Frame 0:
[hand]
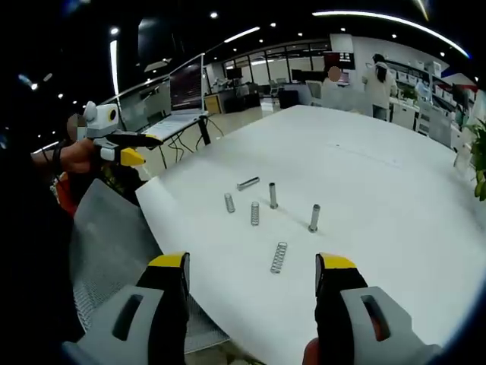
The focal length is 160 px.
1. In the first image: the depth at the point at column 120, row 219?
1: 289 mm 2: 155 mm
1
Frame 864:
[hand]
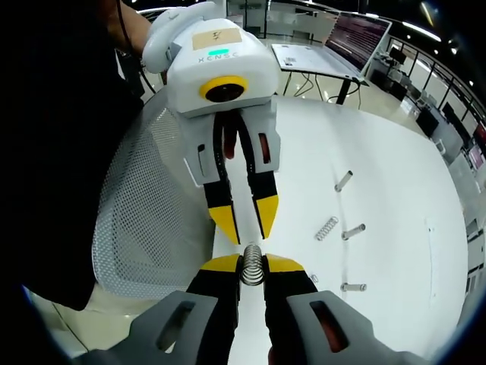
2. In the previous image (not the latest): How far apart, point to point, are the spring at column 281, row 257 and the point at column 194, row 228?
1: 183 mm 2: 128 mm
1
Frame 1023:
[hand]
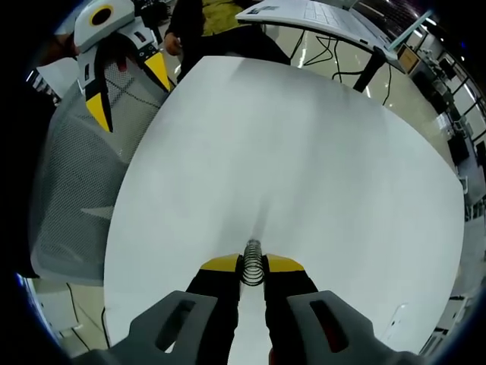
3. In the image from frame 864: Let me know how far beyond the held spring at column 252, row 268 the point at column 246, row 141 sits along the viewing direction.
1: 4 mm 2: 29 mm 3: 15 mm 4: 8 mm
2
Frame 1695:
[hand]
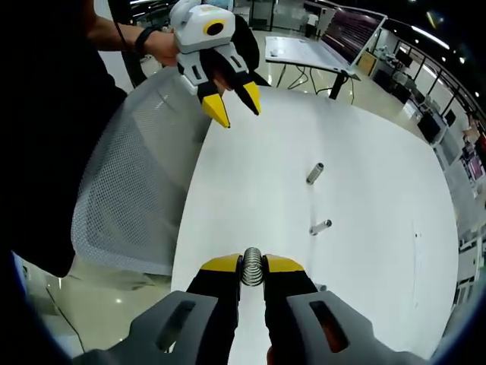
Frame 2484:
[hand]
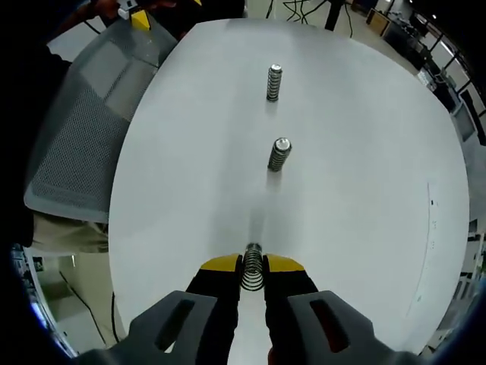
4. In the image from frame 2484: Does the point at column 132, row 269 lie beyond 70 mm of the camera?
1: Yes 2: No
1
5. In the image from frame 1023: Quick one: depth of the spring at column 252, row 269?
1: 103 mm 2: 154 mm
1
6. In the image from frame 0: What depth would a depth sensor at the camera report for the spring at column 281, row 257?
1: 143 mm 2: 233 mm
2
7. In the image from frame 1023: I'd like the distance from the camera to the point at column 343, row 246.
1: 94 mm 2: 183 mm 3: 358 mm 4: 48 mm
2
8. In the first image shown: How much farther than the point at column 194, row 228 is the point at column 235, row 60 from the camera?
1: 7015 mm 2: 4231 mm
2
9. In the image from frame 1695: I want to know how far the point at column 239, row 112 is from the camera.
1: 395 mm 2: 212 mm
1
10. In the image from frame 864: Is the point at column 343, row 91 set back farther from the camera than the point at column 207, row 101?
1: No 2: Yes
2
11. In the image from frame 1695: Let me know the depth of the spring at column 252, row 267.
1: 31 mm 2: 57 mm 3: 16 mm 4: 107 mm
4
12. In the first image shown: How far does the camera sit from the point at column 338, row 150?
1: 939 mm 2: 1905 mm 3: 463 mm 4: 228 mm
3
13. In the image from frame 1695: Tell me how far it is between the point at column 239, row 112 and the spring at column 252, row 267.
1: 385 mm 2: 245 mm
1
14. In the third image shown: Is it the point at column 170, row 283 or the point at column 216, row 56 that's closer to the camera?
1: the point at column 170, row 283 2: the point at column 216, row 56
1
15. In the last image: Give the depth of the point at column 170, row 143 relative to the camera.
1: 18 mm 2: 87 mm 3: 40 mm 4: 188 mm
4
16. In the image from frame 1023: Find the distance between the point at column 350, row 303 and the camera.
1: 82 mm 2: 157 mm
2
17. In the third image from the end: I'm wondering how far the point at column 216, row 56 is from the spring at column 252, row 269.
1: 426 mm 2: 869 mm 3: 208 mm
1
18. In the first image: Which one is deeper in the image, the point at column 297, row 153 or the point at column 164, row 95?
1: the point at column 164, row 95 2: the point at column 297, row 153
1
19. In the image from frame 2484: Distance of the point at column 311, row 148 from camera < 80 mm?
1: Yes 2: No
2
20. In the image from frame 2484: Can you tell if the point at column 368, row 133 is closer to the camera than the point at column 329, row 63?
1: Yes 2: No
1
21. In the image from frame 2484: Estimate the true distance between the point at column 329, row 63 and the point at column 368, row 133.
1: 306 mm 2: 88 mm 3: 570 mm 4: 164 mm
4
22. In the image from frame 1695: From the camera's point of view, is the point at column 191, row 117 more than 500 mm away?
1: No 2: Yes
1
